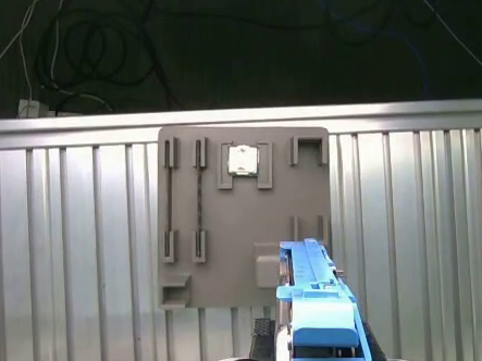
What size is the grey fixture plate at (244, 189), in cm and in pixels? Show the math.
Actual span ≈ 21.4 cm
Opposite edges: (244, 127), (244, 305)
Apparent span = 305 - 127 = 178 px
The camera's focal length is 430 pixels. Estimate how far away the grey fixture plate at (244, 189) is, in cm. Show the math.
Depth = focal length × actual span / apparent span = 430 × 21.4 / 178 = 51.7 cm
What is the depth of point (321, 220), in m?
0.512
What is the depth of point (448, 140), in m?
0.548
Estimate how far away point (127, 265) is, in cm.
52.2
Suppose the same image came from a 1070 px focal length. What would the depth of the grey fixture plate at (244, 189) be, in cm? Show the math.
Depth = focal length × actual span / apparent span = 1070 × 21.4 / 178 = 128.6 cm
